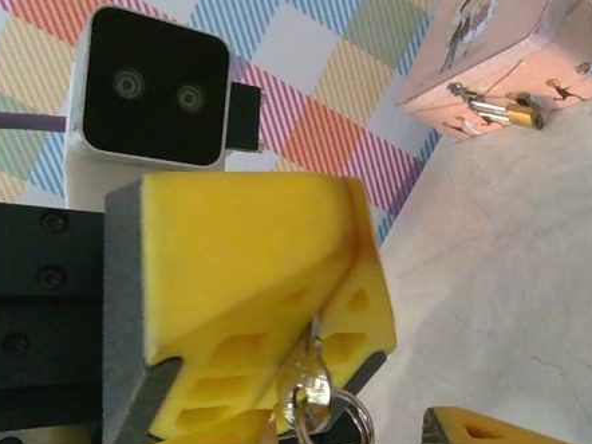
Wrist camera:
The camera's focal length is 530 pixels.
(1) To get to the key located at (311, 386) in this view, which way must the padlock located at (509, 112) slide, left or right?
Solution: Left.
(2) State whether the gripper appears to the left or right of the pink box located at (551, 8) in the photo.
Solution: Left.
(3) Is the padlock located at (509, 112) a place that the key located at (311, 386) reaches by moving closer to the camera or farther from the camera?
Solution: Farther.
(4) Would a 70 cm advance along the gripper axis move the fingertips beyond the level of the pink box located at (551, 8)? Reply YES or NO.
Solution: YES.
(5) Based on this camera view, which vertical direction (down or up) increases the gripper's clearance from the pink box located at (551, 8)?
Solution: Down.
